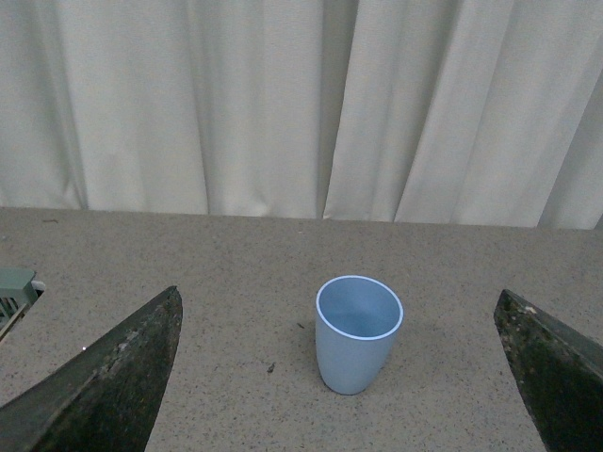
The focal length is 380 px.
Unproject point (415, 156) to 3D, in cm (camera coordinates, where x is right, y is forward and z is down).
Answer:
(18.1, 59.6, -11.9)

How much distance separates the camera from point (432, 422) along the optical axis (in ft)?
1.195

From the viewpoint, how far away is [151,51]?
20.18 inches

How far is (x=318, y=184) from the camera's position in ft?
2.105

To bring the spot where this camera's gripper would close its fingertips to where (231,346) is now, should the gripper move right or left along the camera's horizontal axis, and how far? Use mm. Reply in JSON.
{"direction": "left", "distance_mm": 89}

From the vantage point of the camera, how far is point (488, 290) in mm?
534

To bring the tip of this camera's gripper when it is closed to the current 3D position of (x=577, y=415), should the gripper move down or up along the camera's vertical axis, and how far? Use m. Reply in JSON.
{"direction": "down", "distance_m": 0.018}

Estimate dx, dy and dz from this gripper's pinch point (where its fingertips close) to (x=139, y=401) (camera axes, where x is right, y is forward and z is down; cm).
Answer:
(-4.4, -2.3, 1.7)

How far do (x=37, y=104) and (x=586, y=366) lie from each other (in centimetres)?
69.5

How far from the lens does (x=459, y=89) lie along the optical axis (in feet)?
1.763

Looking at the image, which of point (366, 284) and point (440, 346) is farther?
point (440, 346)

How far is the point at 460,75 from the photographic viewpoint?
0.527 meters

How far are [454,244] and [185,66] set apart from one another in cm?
50.2

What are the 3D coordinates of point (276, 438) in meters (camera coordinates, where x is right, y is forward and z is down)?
(-0.022, 0.342, 0.189)

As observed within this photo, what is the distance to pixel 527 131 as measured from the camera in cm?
58.6

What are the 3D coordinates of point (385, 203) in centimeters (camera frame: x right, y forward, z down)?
(14.9, 66.3, -4.9)

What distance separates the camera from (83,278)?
50.4 centimetres

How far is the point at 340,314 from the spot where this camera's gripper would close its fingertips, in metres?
0.304

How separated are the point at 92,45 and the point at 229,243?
0.332 meters

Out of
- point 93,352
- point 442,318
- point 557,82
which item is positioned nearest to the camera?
point 93,352

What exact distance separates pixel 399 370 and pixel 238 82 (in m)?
0.440

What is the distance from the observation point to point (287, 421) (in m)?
0.356

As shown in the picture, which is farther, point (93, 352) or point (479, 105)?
point (479, 105)

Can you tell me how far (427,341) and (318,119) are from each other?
13.72 inches

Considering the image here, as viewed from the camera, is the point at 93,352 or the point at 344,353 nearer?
the point at 93,352

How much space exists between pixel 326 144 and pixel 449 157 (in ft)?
0.648

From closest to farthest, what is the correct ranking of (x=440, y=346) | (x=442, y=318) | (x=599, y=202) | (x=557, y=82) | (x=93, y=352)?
(x=93, y=352) → (x=440, y=346) → (x=442, y=318) → (x=557, y=82) → (x=599, y=202)
